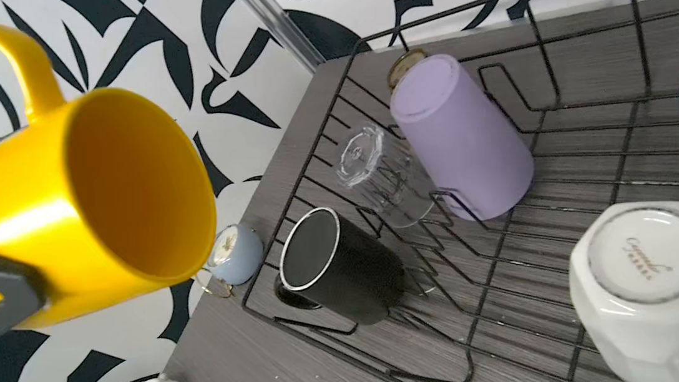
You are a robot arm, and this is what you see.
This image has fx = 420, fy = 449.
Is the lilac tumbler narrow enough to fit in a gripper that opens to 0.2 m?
Yes.

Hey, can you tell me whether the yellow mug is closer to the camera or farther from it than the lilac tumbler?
closer

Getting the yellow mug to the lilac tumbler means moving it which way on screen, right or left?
right

